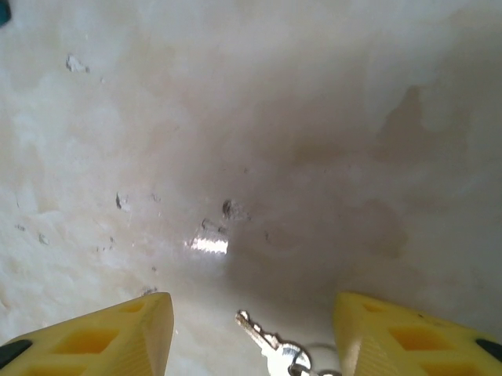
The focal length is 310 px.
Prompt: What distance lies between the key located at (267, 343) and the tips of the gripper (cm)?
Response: I estimate 2.0 cm.

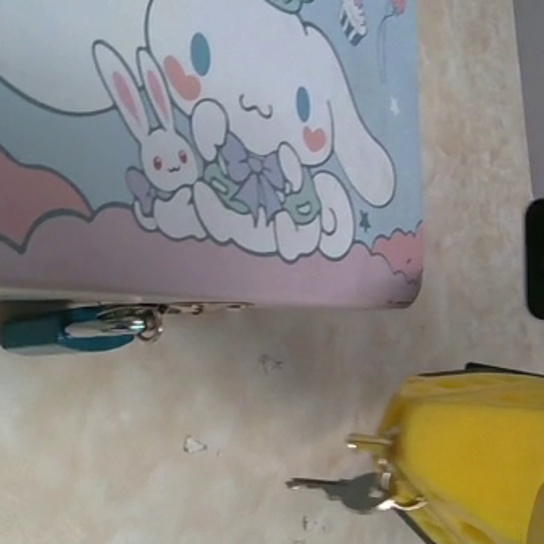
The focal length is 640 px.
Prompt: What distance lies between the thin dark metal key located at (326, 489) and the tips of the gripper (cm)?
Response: I estimate 18.7 cm.

